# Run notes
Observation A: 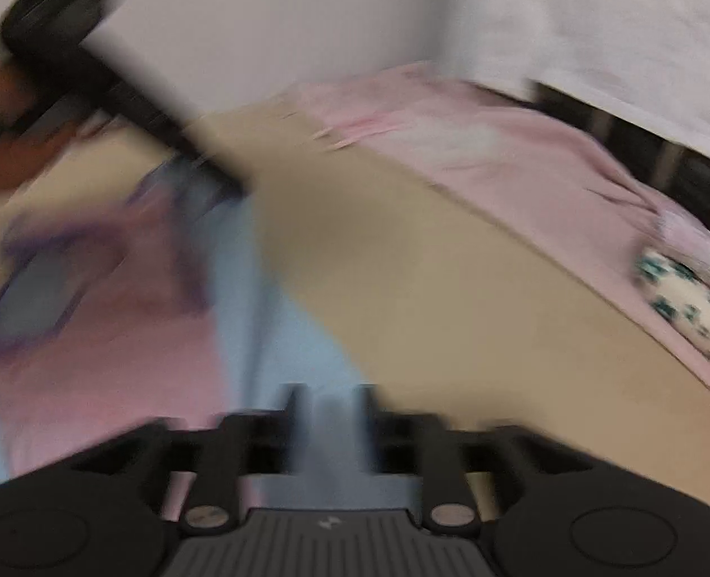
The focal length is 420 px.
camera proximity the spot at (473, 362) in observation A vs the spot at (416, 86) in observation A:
the spot at (473, 362) in observation A
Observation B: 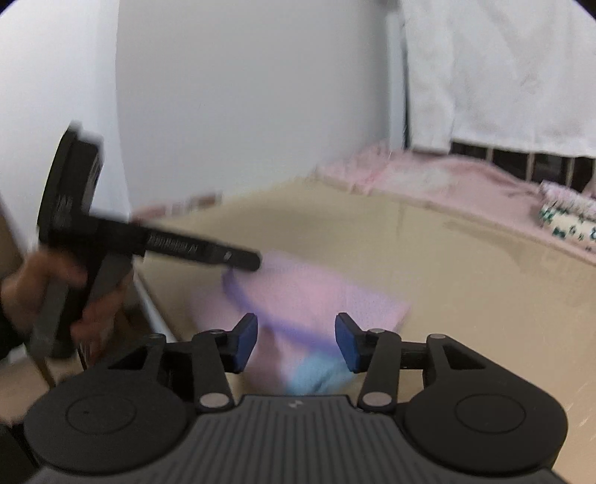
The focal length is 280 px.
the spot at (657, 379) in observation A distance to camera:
286 millimeters
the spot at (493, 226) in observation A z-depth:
419 millimeters
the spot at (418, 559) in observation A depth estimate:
47 millimeters
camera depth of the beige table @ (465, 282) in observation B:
274 millimeters
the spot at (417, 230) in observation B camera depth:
408 millimeters
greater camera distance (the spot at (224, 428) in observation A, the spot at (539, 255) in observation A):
the spot at (539, 255) in observation A
